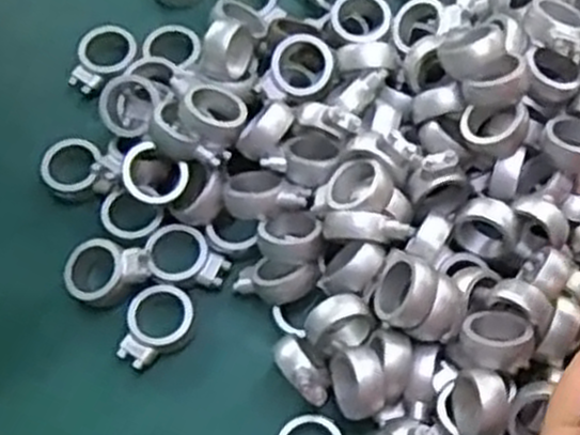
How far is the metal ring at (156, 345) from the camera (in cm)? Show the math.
Endpoints: (148, 287), (148, 367)
Physical size: about 3.2 cm
Apparent size = 367 - 287 = 80 px
Focal length: about 850 px
Distance from the camera = focal length * physical size / apparent size = 850 * 3.2 / 80 = 34.0 cm
